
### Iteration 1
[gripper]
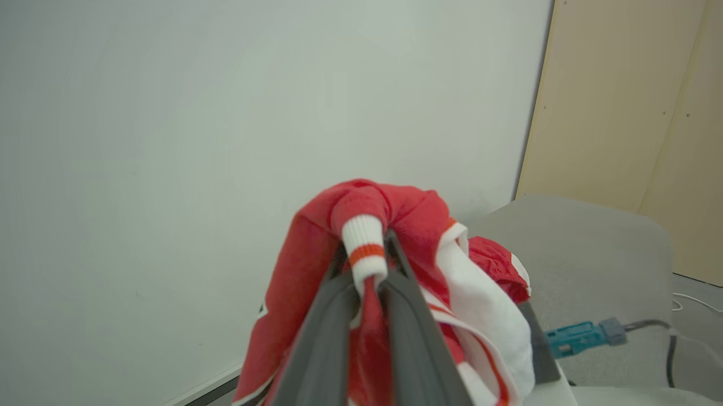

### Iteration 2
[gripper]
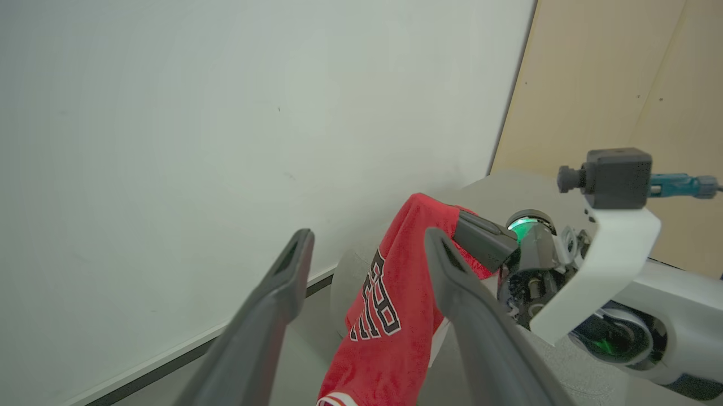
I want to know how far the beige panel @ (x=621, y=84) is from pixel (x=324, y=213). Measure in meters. 1.380 meters.
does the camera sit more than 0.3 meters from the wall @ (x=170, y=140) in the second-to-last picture Yep.
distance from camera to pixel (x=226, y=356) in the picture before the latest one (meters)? 0.677 meters.
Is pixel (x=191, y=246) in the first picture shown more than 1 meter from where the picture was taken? Nope.
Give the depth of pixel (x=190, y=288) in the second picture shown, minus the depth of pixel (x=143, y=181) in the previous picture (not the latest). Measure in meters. 0.139 meters.
